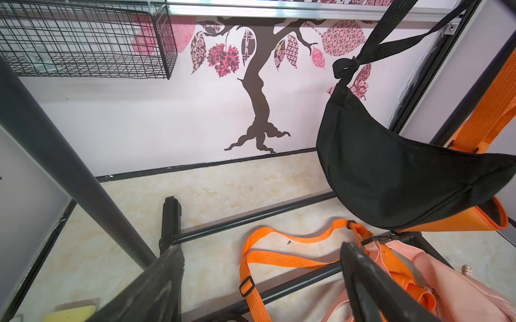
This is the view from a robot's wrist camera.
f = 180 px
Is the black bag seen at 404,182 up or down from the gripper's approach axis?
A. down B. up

A

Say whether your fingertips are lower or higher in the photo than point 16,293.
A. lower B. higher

B

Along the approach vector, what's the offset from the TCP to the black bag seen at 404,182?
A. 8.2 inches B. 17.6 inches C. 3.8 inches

A

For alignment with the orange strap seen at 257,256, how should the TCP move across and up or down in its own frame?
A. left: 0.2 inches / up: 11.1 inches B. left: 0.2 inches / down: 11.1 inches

B

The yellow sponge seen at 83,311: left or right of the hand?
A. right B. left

B

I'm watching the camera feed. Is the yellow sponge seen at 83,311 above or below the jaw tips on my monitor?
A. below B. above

A

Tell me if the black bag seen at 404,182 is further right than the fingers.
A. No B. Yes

B

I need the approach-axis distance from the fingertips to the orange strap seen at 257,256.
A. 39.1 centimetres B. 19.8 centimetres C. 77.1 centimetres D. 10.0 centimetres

B

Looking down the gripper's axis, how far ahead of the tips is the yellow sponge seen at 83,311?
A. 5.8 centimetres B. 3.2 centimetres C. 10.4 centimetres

C

